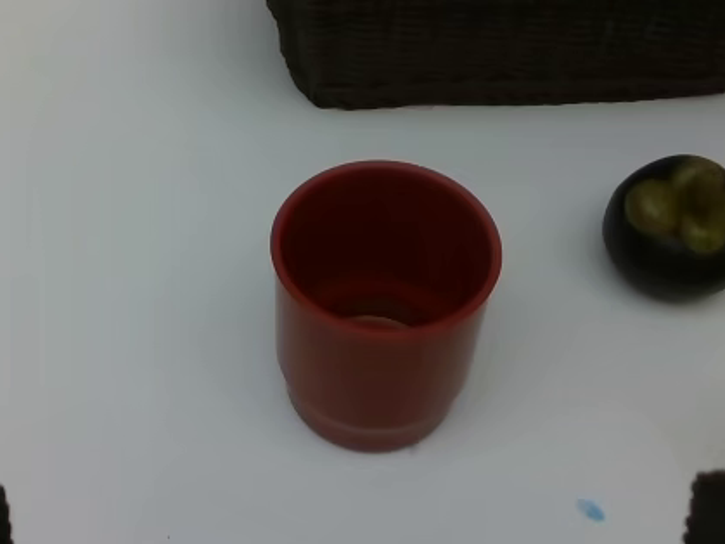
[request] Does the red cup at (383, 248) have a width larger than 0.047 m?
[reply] Yes
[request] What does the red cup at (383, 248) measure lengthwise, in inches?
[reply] Roughly 4.3 in
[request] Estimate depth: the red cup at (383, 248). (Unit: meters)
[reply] Roughly 0.420 m
